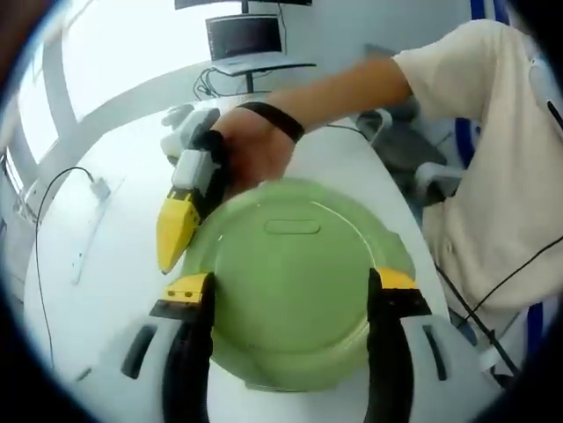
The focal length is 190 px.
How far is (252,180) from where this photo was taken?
19.1 cm

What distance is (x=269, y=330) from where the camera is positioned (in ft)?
0.321

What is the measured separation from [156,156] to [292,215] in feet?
1.309

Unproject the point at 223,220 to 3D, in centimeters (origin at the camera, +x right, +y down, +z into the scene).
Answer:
(-5.4, 1.5, 14.9)

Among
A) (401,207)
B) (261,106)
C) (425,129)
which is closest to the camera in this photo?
(261,106)

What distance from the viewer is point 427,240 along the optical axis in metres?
0.337

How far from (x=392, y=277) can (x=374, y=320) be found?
0.095 ft

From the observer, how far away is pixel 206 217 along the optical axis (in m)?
0.148

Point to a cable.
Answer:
[51,183]

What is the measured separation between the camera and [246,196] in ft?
0.534

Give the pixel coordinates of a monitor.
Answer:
[244, 37]

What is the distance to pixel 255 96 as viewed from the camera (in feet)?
1.959

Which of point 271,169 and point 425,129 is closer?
point 271,169

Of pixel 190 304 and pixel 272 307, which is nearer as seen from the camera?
pixel 190 304

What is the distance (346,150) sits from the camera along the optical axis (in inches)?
13.41

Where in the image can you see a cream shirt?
[501, 159]

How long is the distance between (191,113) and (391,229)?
28.4cm

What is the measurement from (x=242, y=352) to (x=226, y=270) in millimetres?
60

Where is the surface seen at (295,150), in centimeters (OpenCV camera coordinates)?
(1.2, -9.8, 33.8)

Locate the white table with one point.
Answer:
(114,264)

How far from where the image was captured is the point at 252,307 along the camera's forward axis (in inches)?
4.24

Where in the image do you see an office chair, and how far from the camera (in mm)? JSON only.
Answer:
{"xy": [413, 149], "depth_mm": 839}
